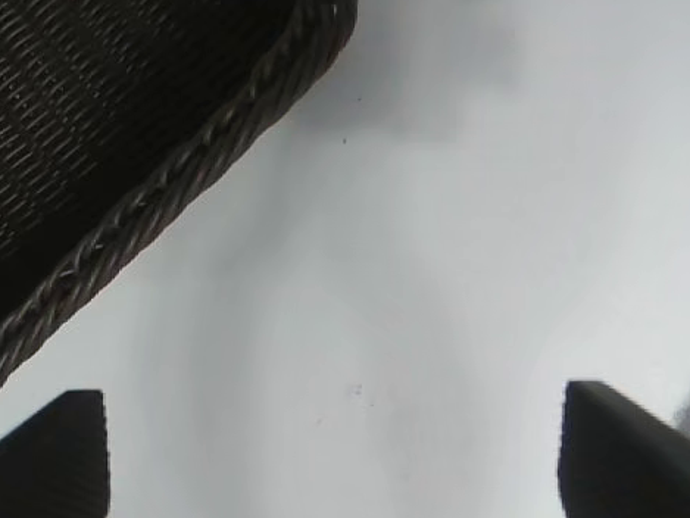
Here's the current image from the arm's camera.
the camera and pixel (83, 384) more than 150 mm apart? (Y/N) Y
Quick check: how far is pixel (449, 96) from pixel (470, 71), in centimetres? I get 1.2 cm.
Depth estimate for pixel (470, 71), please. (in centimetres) Roughly 29.6 cm from the viewpoint.
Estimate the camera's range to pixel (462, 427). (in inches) Its depth is about 12.0 in.
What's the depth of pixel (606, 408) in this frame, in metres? 0.108 m or so.
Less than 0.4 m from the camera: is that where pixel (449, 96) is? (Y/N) Y
